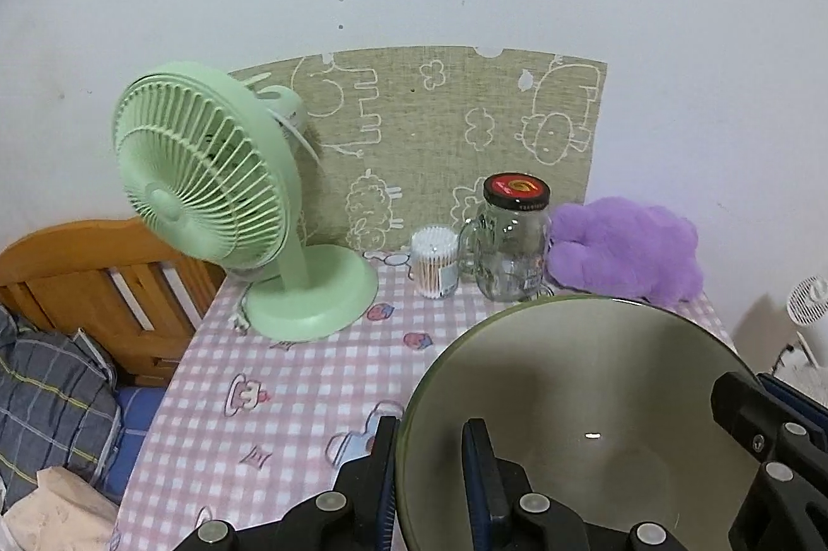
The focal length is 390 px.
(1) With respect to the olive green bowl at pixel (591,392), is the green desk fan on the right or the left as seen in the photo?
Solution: left
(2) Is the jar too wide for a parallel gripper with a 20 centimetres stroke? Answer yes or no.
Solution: no
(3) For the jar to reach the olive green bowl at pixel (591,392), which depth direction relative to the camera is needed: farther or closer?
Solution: closer
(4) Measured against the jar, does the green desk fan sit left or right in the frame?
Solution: left
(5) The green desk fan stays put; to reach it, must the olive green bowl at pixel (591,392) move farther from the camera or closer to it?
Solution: farther
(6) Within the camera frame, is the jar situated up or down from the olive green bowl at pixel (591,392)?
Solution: up
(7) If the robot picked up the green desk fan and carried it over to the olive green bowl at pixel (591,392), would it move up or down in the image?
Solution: down
